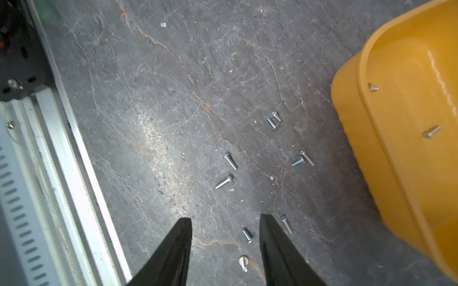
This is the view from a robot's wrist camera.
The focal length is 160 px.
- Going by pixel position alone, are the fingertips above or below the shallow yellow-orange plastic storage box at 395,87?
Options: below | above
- below
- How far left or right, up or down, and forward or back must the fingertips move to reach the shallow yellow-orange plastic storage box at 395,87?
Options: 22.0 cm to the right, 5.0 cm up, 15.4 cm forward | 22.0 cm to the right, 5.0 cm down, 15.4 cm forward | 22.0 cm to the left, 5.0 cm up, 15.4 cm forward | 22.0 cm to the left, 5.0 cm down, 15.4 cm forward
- 22.0 cm to the right, 5.0 cm up, 15.4 cm forward
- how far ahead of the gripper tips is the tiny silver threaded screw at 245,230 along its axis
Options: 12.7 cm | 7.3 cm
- 7.3 cm
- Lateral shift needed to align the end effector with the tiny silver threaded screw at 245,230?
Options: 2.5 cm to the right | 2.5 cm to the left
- 2.5 cm to the right
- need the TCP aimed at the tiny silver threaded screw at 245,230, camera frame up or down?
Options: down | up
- down
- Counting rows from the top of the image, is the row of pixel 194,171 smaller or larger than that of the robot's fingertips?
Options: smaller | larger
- smaller
